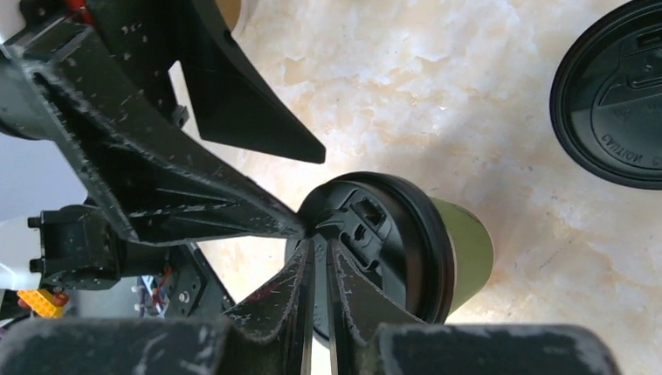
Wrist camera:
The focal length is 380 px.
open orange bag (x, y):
Open orange bag not found.
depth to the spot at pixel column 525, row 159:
235 millimeters.
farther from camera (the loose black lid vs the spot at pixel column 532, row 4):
The spot at pixel column 532, row 4.
